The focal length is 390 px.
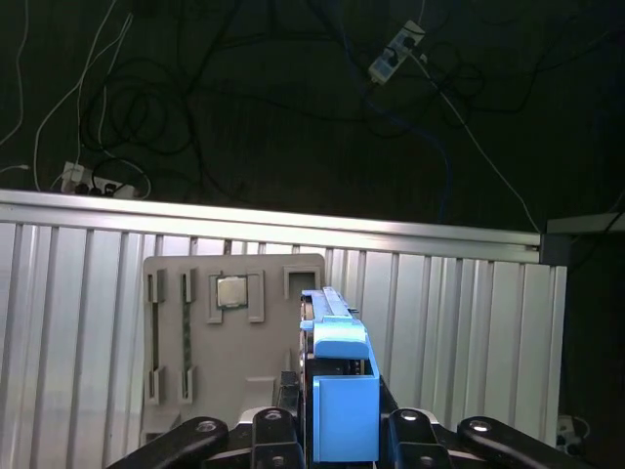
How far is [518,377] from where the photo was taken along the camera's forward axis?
47.0cm

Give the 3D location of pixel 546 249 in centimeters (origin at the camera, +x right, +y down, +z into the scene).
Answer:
(28.7, 1.2, 47.1)

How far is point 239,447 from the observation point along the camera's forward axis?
0.333ft

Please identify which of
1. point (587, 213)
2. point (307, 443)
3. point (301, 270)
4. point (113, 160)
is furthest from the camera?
point (587, 213)

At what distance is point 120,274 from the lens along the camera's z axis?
0.445 m

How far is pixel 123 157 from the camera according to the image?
1270 mm

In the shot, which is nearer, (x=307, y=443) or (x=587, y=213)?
(x=307, y=443)

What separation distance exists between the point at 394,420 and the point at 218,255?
0.361 metres

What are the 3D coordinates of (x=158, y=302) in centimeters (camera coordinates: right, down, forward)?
(-17.0, 6.9, 42.5)

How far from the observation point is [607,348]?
4.280 ft

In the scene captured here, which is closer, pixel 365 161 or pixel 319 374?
pixel 319 374

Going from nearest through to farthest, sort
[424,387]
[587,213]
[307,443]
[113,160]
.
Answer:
[307,443]
[424,387]
[113,160]
[587,213]

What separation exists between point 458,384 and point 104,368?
0.420 meters

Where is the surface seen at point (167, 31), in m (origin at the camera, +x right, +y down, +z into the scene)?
(-0.486, -0.695, 1.279)

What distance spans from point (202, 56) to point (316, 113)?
1.402 feet

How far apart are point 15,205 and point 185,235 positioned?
198 millimetres

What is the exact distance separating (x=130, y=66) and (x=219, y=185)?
19.46 inches

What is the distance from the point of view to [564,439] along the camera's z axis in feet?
4.215

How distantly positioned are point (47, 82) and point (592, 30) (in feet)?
6.199

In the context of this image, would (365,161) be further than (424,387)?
Yes

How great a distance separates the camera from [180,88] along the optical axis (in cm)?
128.1

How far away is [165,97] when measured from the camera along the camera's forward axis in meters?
1.279

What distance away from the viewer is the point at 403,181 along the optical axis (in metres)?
1.321
